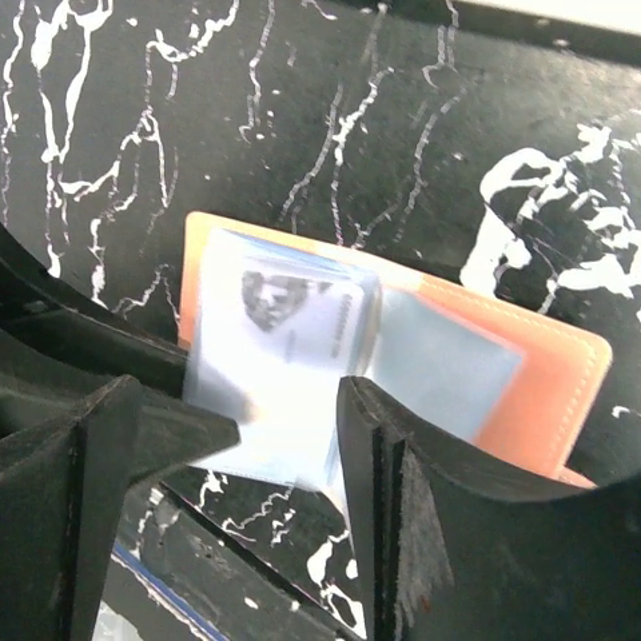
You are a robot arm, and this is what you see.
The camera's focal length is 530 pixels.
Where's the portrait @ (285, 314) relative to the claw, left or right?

right

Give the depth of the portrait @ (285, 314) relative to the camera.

18.2 centimeters

